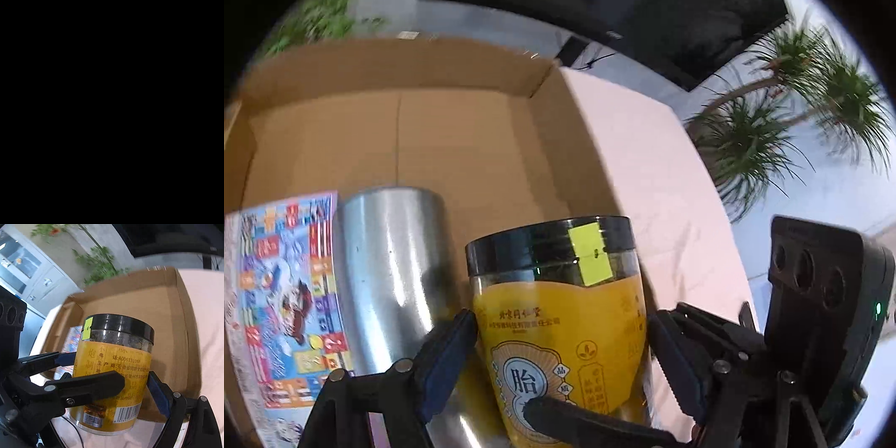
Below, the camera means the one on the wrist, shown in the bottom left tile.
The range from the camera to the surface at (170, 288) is 0.255 m.
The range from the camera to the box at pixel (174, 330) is 0.202 m.
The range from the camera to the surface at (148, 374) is 0.107 m.
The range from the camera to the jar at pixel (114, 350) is 0.087 m.
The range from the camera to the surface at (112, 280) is 0.313 m.
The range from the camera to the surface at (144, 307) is 0.274 m.
